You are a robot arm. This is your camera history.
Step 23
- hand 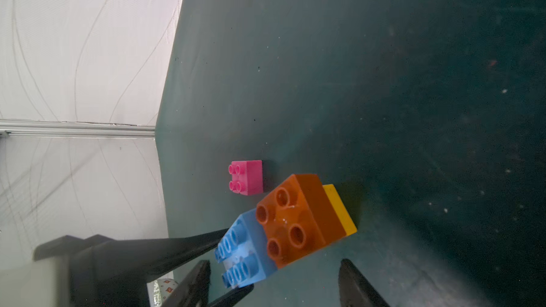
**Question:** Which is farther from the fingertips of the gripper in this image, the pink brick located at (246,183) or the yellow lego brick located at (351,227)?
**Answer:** the pink brick

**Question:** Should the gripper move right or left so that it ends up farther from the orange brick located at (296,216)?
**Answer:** left

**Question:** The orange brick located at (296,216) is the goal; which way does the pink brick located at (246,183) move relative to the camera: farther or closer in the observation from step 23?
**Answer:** closer

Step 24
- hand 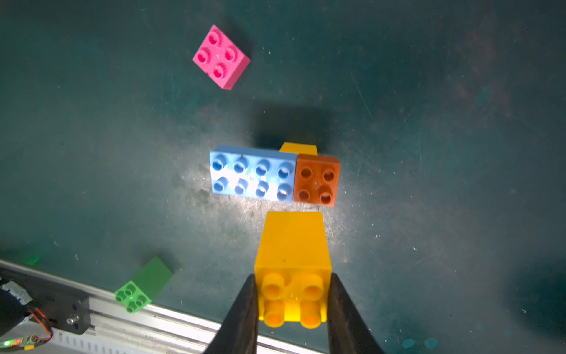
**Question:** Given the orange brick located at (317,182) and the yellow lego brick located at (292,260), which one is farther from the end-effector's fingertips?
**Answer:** the orange brick

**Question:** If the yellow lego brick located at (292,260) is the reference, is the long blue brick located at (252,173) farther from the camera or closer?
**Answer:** farther

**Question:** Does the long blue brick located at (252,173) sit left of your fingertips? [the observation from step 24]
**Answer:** yes

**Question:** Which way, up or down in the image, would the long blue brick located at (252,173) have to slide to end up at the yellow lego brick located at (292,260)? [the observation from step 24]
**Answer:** down

